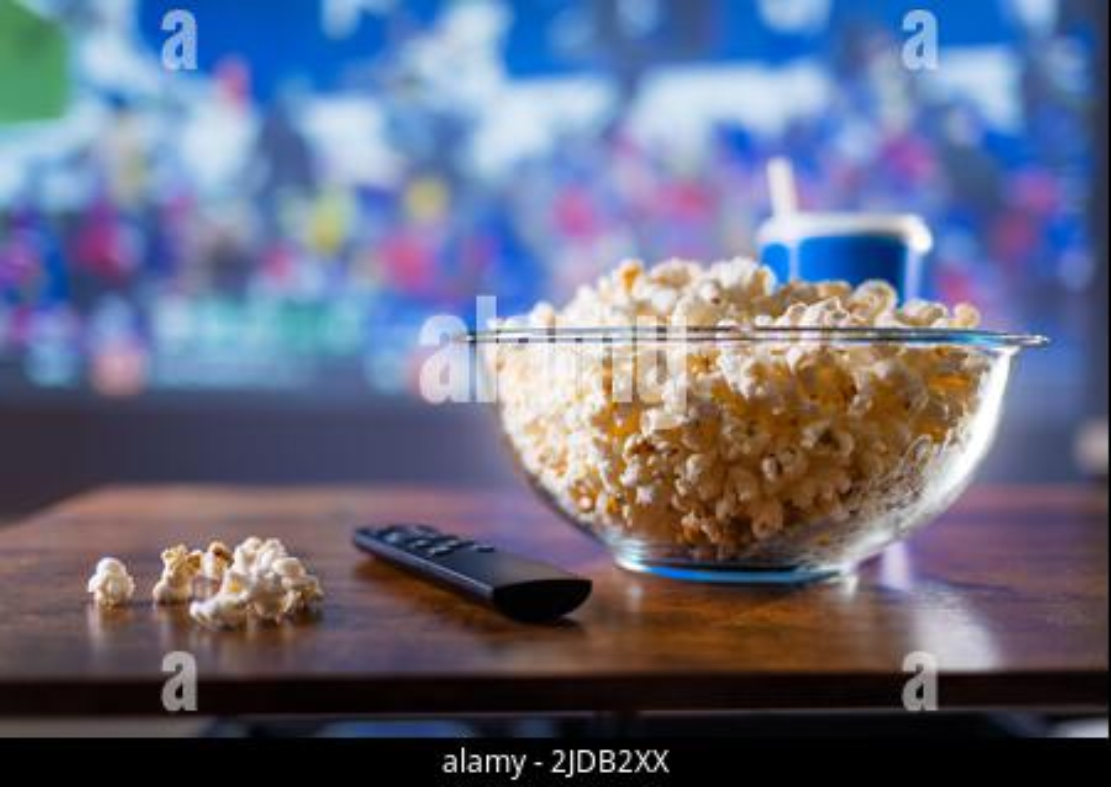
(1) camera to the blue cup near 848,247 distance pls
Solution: 95.5 cm.
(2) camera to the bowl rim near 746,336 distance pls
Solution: 70.6 cm.
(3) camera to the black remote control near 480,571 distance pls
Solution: 70.3 cm.
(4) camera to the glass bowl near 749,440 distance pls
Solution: 70.7 cm.
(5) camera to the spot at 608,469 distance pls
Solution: 73.8 cm.
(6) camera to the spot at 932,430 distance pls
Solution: 72.5 cm.
